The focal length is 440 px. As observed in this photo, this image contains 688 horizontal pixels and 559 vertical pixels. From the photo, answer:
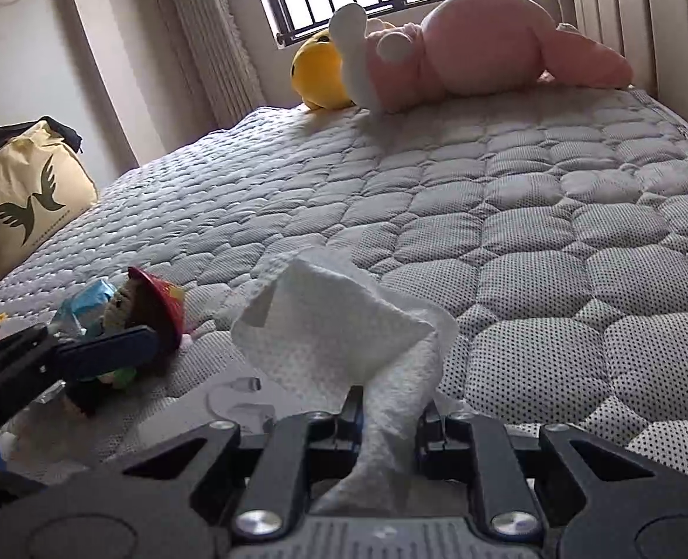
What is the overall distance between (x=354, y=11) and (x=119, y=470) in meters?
0.801

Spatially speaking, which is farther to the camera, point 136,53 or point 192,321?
point 136,53

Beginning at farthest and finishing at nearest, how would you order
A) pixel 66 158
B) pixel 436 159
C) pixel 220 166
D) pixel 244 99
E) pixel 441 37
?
pixel 244 99 → pixel 66 158 → pixel 220 166 → pixel 441 37 → pixel 436 159

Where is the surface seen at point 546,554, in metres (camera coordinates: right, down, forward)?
(0.027, 0.037, 0.046)

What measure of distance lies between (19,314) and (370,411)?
0.780 meters

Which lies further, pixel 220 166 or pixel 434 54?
pixel 220 166

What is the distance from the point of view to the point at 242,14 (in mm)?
2041

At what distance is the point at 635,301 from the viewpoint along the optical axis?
0.200 m

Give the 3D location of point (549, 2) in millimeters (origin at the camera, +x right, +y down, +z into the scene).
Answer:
(904, -1296, 1540)

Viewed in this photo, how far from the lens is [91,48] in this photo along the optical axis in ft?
5.148

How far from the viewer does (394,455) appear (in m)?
0.103

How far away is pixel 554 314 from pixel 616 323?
0.037 meters

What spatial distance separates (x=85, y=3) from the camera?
4.868 feet

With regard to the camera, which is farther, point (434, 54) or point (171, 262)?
point (434, 54)

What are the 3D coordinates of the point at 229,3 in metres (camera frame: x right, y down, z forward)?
(-0.672, -1.528, 2.008)

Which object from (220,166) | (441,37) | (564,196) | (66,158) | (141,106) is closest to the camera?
(564,196)

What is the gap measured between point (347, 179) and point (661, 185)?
35.7cm

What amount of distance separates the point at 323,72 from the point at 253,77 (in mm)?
1481

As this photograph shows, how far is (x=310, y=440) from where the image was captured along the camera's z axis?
0.089 meters

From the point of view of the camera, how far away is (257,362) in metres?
0.148

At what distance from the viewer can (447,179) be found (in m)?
0.423

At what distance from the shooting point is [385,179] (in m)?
0.480

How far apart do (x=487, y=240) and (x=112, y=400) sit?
11.96 inches
